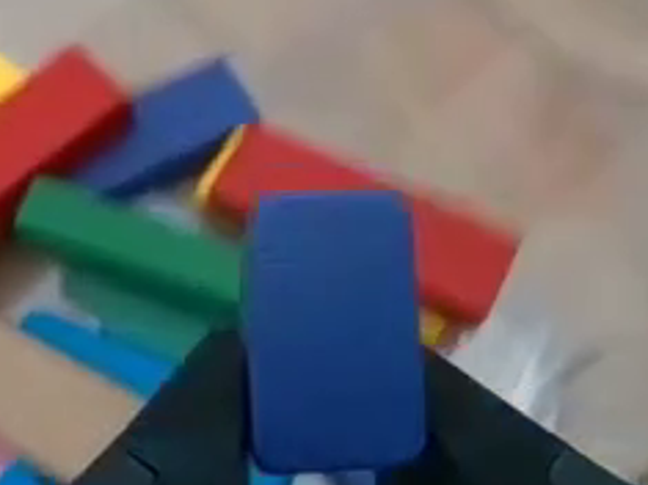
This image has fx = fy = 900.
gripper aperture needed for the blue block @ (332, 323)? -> Roughly 0.015 metres.
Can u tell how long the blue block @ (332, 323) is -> Looks like 0.024 metres.
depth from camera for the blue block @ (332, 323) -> Estimated at 0.077 metres.
